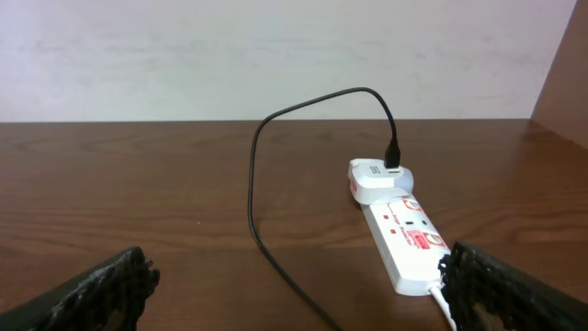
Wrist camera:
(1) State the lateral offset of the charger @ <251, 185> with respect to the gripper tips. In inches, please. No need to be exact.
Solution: 2 inches left
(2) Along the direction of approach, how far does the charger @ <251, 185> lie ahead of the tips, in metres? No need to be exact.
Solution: 0.28 metres
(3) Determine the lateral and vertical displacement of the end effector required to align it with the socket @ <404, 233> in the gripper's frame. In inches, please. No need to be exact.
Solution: 4 inches right / 5 inches down
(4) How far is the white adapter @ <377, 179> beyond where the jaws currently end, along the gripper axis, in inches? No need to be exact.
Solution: 9 inches
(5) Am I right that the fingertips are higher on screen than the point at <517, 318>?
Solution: yes
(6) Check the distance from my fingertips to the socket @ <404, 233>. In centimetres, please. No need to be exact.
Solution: 24 centimetres
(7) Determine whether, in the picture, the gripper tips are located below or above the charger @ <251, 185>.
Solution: below
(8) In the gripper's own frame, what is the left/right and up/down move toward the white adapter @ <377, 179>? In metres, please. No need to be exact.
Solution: 0.10 metres right / 0.09 metres down
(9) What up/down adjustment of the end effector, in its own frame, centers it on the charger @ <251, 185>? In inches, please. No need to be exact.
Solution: 5 inches down
